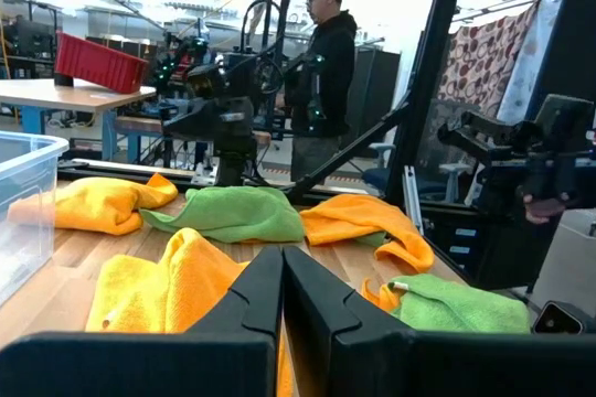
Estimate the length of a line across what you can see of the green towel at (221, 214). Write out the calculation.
Physical size ≈ 26.2 cm
Opposite edges: (140, 214), (298, 214)
Apparent size = 298 - 140 = 158 px
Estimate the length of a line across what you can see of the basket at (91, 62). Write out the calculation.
Physical size ≈ 19.6 cm
Opposite edges: (92, 82), (104, 46)
Apparent size = √((104 - 92)² + (82 - 46)²) = 38 px
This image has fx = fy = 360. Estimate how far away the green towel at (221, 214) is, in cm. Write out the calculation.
Distance from the camera = focal length × physical size / apparent size = 360 × 26.2 / 158 = 59.7 cm
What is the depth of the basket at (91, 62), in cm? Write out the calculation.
Distance from the camera = focal length × physical size / apparent size = 360 × 19.6 / 38 = 185.7 cm
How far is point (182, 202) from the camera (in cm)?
70.5
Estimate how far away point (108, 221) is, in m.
0.520
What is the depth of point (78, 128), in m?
3.106
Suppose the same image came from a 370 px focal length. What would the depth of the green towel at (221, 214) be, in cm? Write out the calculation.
Distance from the camera = focal length × physical size / apparent size = 370 × 26.2 / 158 = 61.4 cm
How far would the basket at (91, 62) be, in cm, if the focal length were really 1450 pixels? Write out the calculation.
Distance from the camera = focal length × physical size / apparent size = 1450 × 19.6 / 38 = 747.9 cm
